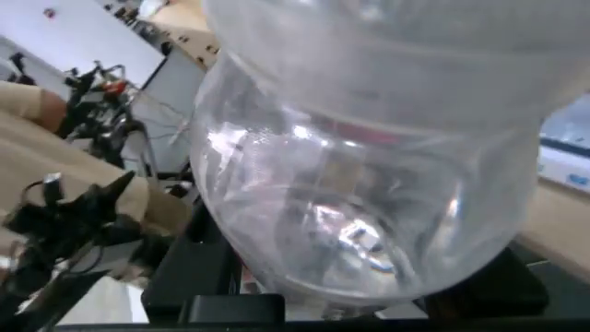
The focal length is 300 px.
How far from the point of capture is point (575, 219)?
1.128ft

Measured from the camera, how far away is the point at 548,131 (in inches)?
13.65

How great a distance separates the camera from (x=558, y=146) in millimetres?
333

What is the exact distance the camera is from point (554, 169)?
32.9 centimetres

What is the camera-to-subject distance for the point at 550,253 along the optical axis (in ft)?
1.127

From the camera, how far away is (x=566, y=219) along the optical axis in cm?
34.9

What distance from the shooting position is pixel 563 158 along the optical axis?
12.76 inches
